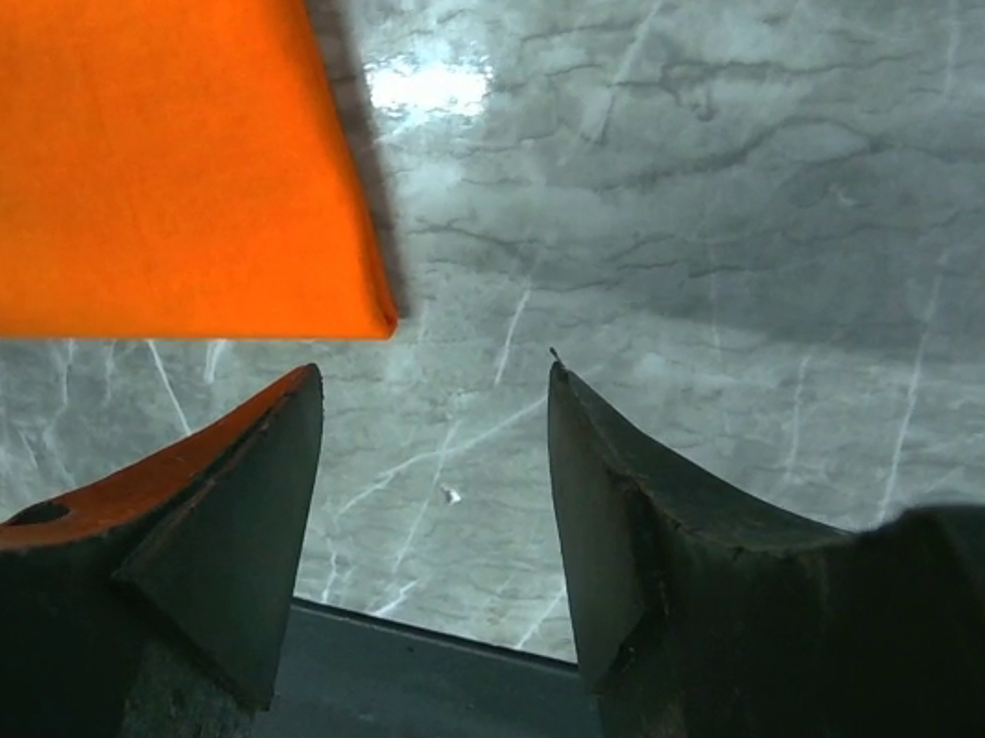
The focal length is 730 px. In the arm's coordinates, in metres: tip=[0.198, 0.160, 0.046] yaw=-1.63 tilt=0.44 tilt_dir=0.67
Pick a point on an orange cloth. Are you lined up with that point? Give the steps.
Orange cloth: pixel (100, 152)
Going straight down, the gripper lands at: (483, 296)
Error right in the image ≈ -0.093 m
Error up in the image ≈ 0.033 m
Image right, in the arm's axes = (cos(yaw), sin(yaw)) = (cos(-1.63), sin(-1.63)) = (-0.059, -0.998)
Image up, in the arm's axes = (-sin(yaw), cos(yaw)) = (0.998, -0.059)
Move = error right · image right + error up · image up = -0.093 · (-0.059, -0.998) + 0.033 · (0.998, -0.059) = (0.038, 0.091) m
New position = tip + move = (0.198, 0.160) + (0.038, 0.091) = (0.236, 0.251) m
Length of the move = √(0.038² + 0.091²) = 0.099 m
Lined up (within 0.02 m)? 0.099 ≥ 0.02, so no
